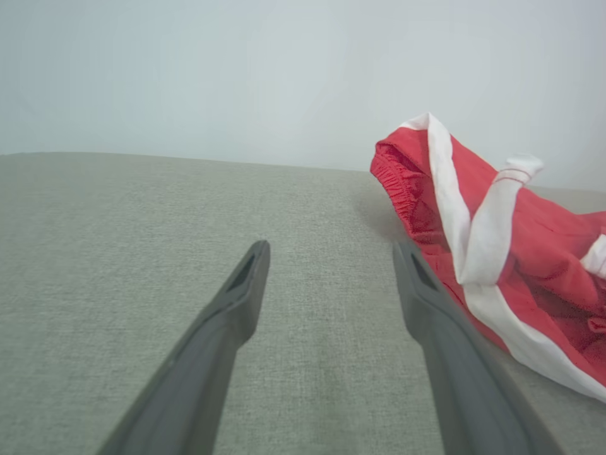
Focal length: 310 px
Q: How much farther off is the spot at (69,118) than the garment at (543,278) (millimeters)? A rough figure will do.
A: 308mm
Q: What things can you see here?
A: I can see a red and white garment, two dark gripper fingers, a greyish-green surface and a pale wall.
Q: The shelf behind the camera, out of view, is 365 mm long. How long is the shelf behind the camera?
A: 365 mm
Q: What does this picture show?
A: It shows a robot gripper's view of a crumpled red and white piece of clothing lying on a greyish-green surface in front of a pale wall.
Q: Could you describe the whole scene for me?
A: A flat surface with a greyish-green, fabric-like texture stretches back to a plain pale wall. A crumpled red garment with white trim lies on the right side. Two dark gripper fingers reach in from the bottom, with nothing held between them.
